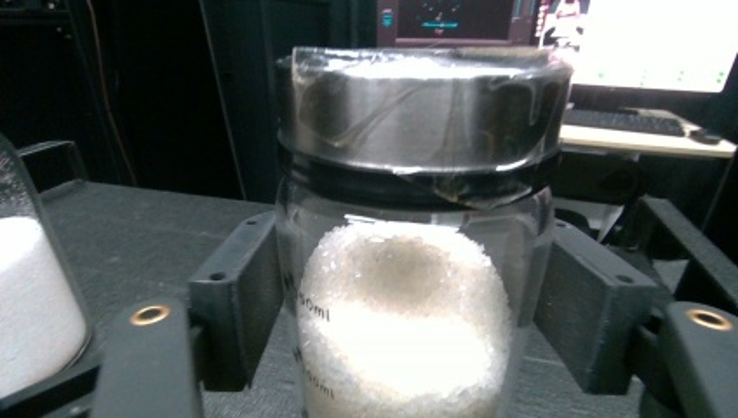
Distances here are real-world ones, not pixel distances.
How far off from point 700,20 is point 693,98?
14.56 inches

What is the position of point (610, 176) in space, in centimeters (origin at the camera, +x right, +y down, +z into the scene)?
(81.7, -11.3, 126.6)

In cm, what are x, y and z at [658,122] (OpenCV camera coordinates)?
(111.1, -33.4, 143.0)

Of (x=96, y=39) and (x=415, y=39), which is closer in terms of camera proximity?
(x=96, y=39)

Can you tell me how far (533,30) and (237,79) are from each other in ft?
4.266

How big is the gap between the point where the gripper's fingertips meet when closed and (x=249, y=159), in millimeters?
1690

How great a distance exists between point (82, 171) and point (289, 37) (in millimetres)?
1517

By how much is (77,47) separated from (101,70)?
0.080 m

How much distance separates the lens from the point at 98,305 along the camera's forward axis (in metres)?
0.231

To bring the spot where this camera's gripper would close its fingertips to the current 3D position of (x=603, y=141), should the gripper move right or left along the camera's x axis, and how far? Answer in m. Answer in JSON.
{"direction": "right", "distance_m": 0.799}

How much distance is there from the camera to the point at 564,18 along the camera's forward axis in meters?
1.572

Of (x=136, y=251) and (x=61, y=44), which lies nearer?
(x=136, y=251)

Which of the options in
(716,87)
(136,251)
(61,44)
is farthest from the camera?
(716,87)

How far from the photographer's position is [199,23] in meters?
1.115

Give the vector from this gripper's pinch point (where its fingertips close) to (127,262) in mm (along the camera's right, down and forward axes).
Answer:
(-179, 29, 154)

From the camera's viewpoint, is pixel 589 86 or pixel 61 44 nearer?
pixel 61 44

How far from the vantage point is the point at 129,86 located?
1217mm

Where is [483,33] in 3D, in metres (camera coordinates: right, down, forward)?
(0.524, -0.800, 1.707)

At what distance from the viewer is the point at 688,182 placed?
5.543ft

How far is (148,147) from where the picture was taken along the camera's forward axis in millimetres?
1305

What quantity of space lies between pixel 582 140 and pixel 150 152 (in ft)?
4.931

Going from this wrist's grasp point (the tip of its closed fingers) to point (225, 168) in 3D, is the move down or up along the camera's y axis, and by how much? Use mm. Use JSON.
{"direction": "up", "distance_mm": 155}

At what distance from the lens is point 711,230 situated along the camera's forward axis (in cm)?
98.6

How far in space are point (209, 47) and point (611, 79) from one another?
156.2cm

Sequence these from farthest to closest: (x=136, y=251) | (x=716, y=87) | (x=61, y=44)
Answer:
(x=716, y=87), (x=61, y=44), (x=136, y=251)

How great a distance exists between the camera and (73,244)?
11.42 inches

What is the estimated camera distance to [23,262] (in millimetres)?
162
